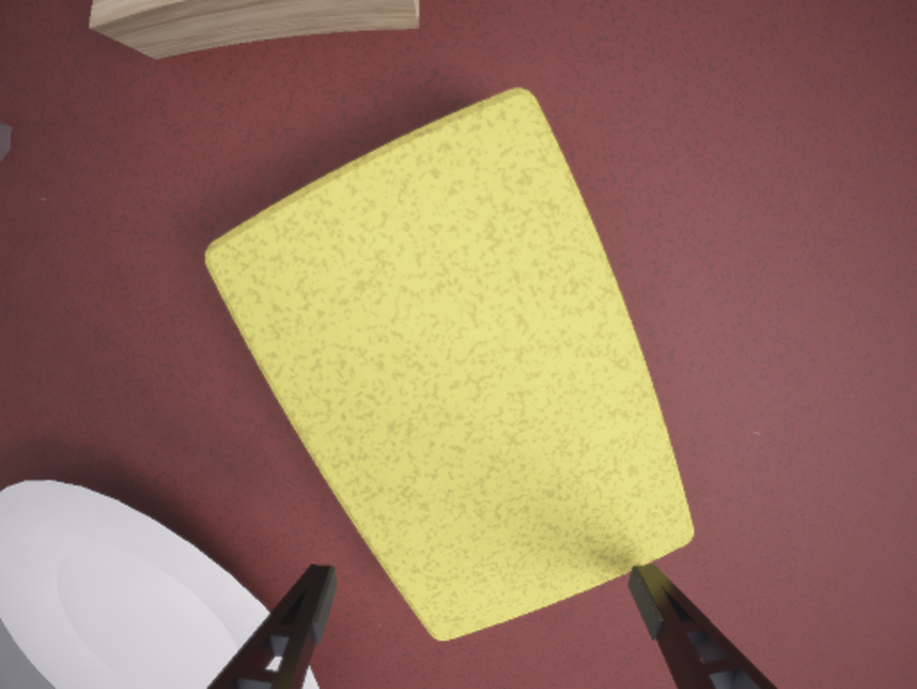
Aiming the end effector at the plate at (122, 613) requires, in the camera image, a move down.
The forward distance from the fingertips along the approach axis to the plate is 0.024 meters.
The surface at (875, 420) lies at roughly 0.132 meters from the camera.
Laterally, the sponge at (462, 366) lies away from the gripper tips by 0.006 meters to the left.
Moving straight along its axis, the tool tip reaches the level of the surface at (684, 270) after 0.028 meters.
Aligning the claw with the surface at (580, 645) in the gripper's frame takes 0.037 meters to the right and 0.056 meters down.
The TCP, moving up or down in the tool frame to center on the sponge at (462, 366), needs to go 0.051 meters up.
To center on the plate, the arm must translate left.
